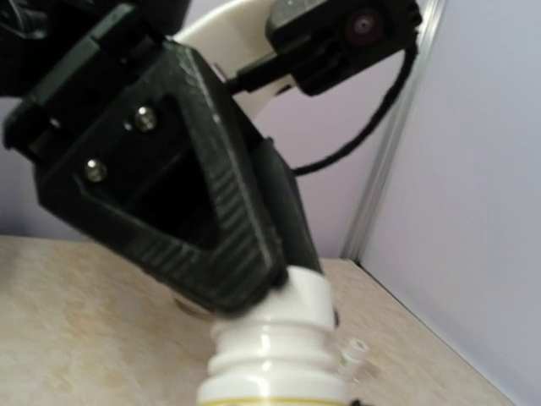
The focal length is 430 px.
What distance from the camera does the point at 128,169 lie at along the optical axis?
122mm

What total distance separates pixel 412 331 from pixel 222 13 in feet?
2.203

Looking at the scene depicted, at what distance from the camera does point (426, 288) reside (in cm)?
78.8

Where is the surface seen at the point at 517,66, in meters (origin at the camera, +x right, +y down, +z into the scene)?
(0.428, -0.233, 0.654)

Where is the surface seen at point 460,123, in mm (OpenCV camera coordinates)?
(362, -148, 758)

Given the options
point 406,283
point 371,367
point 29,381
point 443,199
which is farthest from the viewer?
point 406,283

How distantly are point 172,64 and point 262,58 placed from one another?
0.048m

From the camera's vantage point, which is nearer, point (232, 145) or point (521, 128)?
point (232, 145)

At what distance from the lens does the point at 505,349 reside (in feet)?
2.032

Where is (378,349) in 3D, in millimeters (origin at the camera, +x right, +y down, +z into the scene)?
(168, 220, 618)

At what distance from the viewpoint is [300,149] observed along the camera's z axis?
83.7 centimetres

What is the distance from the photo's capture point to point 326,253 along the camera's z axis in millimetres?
973

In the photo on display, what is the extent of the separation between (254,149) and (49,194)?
7.3 centimetres

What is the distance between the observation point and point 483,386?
1.910ft

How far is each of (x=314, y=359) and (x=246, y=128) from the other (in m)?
0.092

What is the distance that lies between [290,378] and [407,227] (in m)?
0.826

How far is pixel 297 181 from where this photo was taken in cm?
86.3

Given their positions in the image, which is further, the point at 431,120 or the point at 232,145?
the point at 431,120

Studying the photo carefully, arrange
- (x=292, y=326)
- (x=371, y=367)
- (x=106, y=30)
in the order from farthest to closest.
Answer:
(x=371, y=367), (x=106, y=30), (x=292, y=326)

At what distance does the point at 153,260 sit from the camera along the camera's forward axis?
0.323ft

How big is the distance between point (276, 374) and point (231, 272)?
0.90 inches

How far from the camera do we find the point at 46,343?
17.20 inches
